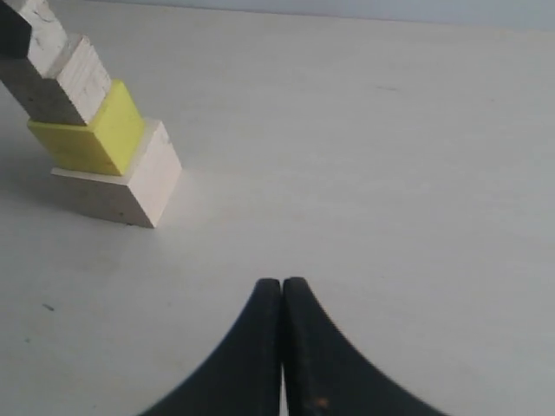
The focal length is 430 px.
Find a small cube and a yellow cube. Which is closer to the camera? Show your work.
Small cube: at (133, 198), depth ~ 40.0 cm
Yellow cube: at (101, 147), depth ~ 35.3 cm
Compare the depths: 35.3 < 40.0
Closer: yellow cube
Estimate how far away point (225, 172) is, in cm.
48.2
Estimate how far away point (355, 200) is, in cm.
44.6
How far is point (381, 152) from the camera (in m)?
0.479
